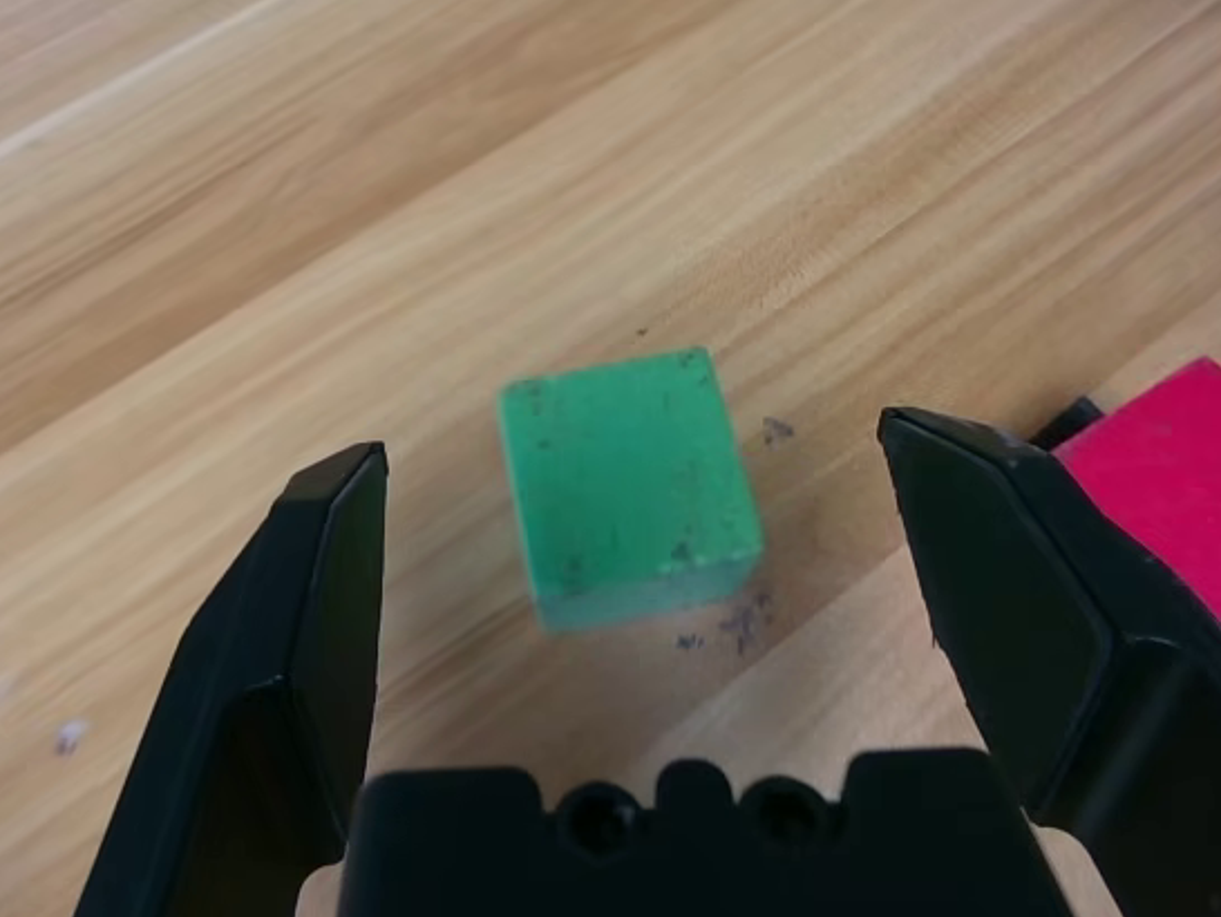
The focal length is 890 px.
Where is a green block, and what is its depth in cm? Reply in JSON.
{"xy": [627, 479], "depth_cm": 15.1}
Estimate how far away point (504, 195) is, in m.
0.22
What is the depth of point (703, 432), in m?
0.15
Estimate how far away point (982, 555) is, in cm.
9.7
